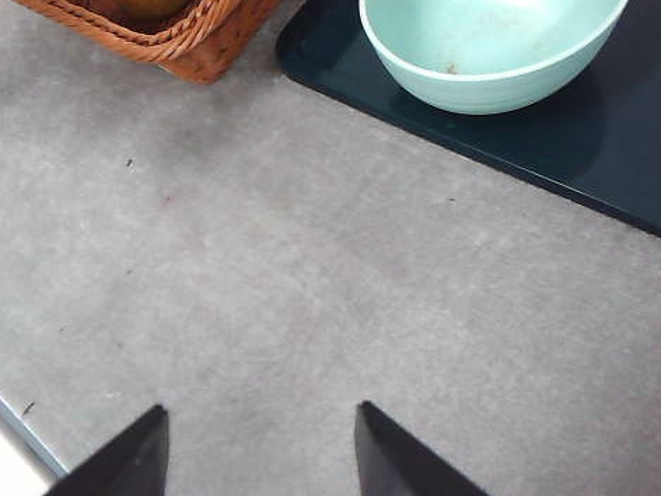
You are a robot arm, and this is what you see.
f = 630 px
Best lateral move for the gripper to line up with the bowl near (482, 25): right.
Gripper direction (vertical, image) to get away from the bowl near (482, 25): down.
